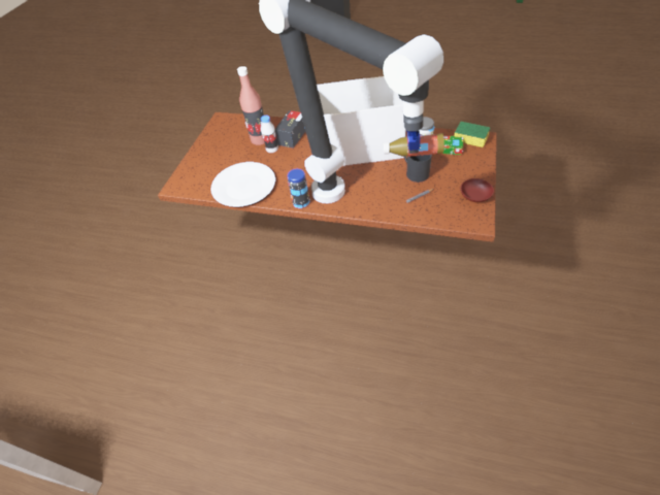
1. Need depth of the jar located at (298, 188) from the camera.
4.6 feet
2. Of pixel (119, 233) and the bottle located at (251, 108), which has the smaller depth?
the bottle located at (251, 108)
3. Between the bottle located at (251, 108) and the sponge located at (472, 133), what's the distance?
2.7 feet
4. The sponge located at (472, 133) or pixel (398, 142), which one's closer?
pixel (398, 142)
